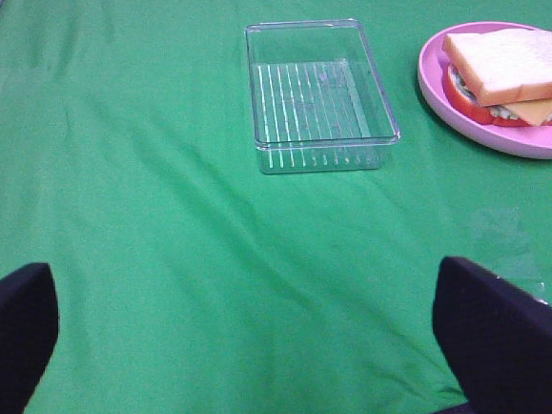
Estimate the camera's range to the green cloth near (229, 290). Approx. 38.4 cm.
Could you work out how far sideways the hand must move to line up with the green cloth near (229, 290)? 1.0 cm left.
